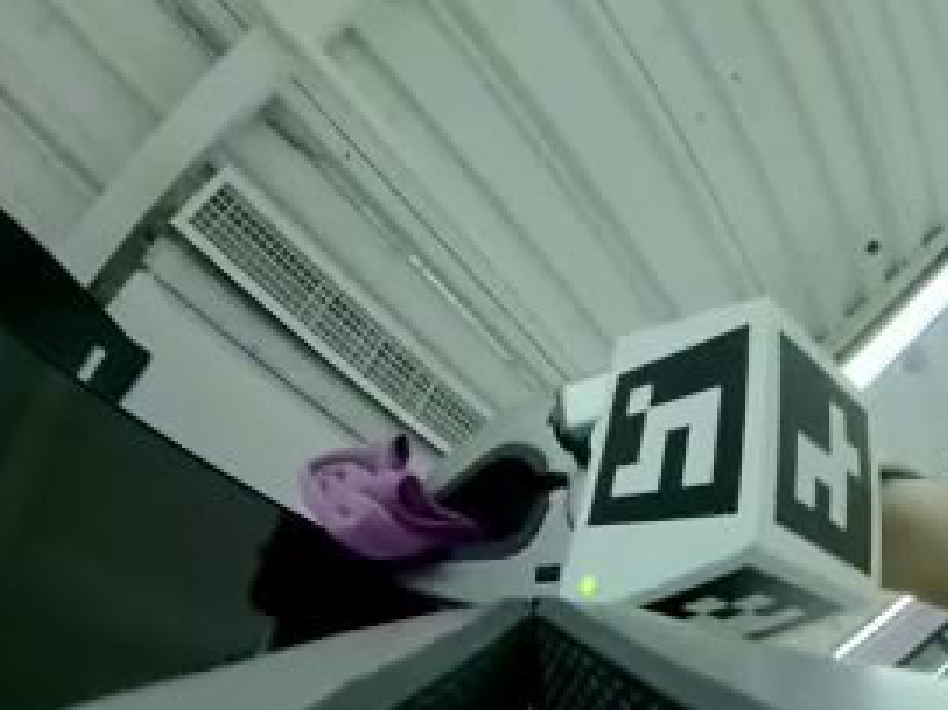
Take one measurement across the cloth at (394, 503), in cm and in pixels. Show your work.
Physical size ≈ 4.2 cm
Endpoints: (345, 545), (422, 480)
Size in the image = √((422 − 345)² + (545 − 480)²) = 101 px
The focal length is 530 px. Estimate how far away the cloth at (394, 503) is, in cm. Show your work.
Distance from the camera = focal length × physical size ÷ size in the image = 530 × 4.2 ÷ 101 = 22.0 cm
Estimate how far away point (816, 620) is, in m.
0.134
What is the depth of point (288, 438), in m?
1.155
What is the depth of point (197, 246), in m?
0.927
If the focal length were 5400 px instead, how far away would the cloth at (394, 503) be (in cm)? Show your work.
Distance from the camera = focal length × physical size ÷ size in the image = 5400 × 4.2 ÷ 101 = 224.6 cm
